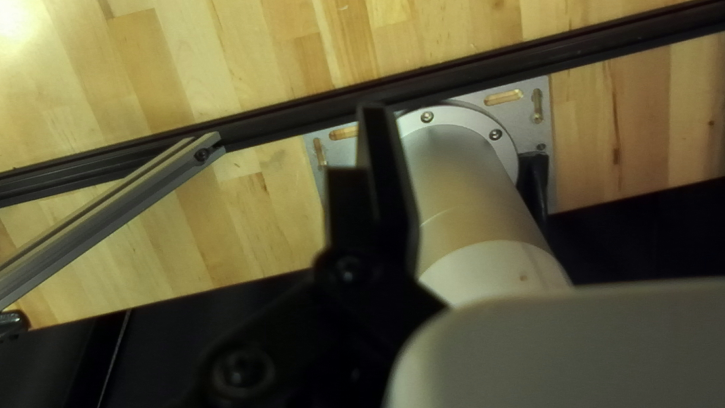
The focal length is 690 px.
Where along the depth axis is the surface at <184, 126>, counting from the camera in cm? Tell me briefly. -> 50.6 centimetres or so.
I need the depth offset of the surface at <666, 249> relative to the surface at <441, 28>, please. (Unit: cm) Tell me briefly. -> Something like 17.2 centimetres.
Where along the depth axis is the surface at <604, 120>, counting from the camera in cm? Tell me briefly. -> Depth: 54.3 centimetres.
